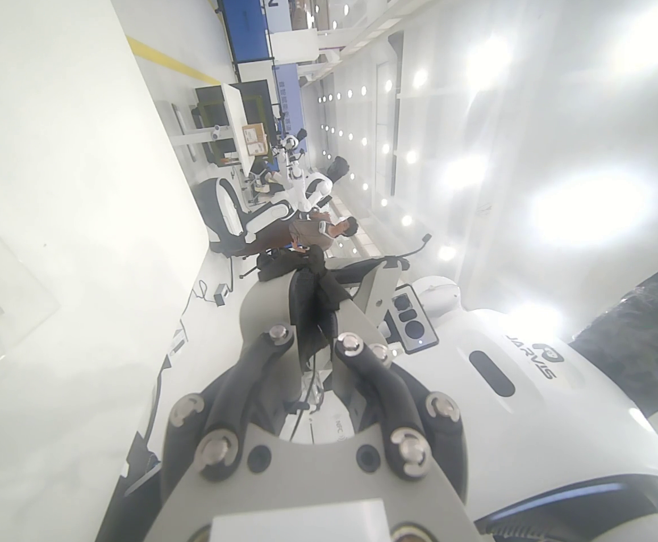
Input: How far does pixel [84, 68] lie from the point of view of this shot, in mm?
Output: 356 mm
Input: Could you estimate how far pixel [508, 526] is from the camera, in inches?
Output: 11.8 in
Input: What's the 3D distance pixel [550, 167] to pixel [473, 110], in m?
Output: 1.417 m
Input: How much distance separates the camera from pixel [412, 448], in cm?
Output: 6.0 cm
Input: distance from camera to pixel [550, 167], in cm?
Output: 304.5 cm
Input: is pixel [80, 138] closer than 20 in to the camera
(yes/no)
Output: Yes
